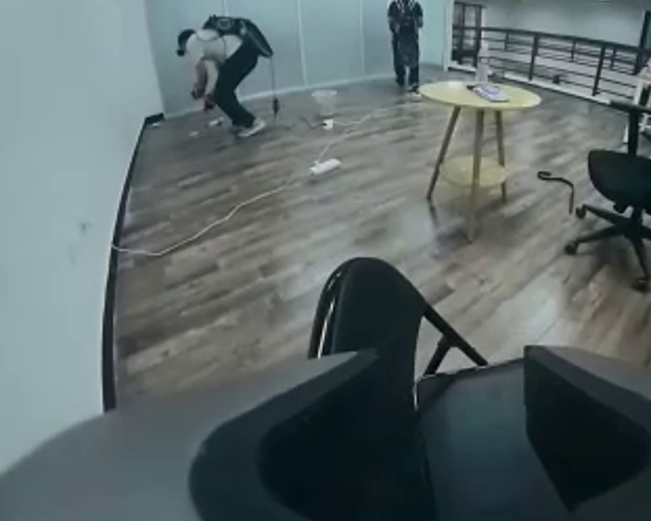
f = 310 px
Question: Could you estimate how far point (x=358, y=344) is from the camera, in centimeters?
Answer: ~32.1 cm

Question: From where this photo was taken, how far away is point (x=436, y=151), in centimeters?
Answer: ~235.3 cm

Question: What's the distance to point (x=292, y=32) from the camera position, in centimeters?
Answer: ~412.4 cm

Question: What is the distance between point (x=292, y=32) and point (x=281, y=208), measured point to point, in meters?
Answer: ~3.651 m

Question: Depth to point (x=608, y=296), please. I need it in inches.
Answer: ~39.8 in

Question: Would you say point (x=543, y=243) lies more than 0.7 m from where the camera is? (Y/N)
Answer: Y

